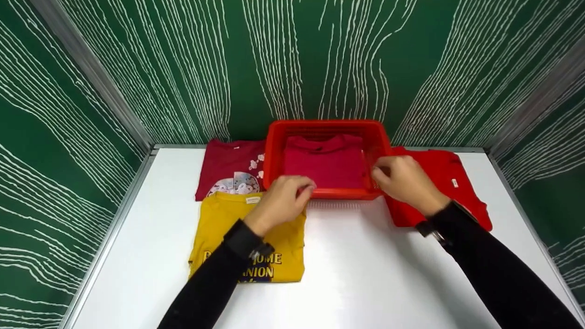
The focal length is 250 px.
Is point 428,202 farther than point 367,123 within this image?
No

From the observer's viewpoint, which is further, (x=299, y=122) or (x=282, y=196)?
(x=299, y=122)

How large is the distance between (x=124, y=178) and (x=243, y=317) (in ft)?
2.002

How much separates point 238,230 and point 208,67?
433 millimetres

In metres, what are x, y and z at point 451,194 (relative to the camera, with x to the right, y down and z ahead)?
(0.451, 0.085, 0.723)

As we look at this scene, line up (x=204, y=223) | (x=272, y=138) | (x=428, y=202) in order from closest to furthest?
(x=428, y=202) < (x=204, y=223) < (x=272, y=138)

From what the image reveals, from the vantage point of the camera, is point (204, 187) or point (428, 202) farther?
point (204, 187)

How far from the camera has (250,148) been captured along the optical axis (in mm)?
829

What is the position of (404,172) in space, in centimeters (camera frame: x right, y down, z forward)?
(22.1, 1.6, 50.2)

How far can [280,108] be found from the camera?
74.8 cm

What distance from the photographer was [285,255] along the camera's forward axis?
611mm

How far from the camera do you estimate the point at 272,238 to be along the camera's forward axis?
2.059 ft

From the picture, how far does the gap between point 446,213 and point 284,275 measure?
0.368 meters

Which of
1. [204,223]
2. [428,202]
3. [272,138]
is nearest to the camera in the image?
[428,202]

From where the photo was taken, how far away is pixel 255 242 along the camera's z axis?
48.4 cm

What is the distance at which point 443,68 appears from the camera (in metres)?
0.631

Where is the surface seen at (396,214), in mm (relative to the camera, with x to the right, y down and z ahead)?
(275, 134, 670)

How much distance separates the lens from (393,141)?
33.63 inches

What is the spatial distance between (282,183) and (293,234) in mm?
187

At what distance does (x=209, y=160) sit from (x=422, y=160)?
682 millimetres

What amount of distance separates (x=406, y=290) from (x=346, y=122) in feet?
1.550

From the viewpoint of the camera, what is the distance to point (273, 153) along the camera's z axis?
2.360 feet

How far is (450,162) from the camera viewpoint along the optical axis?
779 mm
